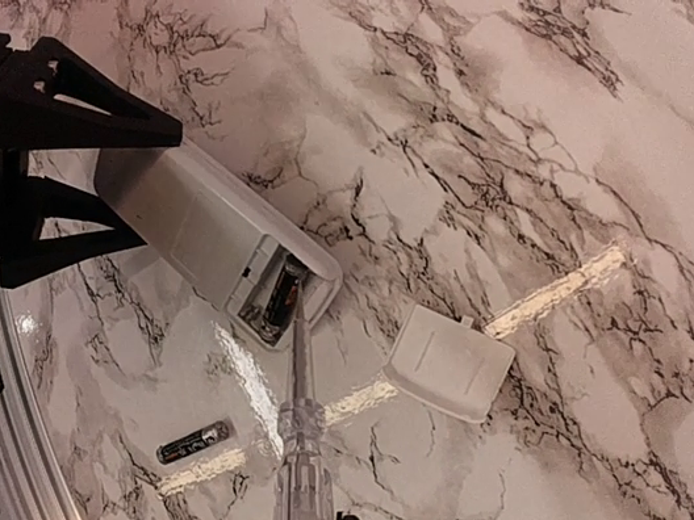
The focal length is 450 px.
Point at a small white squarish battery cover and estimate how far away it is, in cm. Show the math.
Pixel: (447, 364)
Edges: (427, 404), (469, 320)
Span in the image = √((469 − 427)² + (404 − 320)²) = 94 px
Actual span ≈ 3.9 cm
Depth = focal length × actual span / span in the image = 450 × 3.9 / 94 = 18.7 cm
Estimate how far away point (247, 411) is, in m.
0.214
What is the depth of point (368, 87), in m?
0.202
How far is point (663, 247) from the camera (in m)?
0.148
